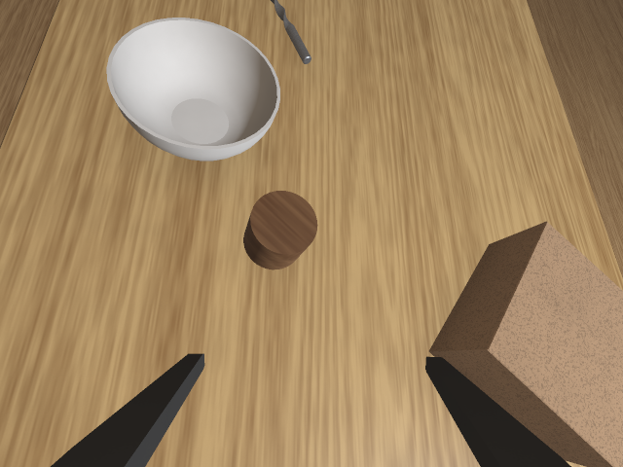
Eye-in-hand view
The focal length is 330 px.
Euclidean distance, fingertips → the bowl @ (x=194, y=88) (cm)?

30.5 cm

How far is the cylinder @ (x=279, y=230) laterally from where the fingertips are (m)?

left: 0.029 m

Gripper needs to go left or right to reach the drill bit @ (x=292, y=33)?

left

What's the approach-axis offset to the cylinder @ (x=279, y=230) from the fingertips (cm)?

11.3 cm

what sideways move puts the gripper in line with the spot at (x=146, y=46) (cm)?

left: 15.3 cm

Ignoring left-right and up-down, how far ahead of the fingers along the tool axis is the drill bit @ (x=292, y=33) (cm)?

28.6 cm

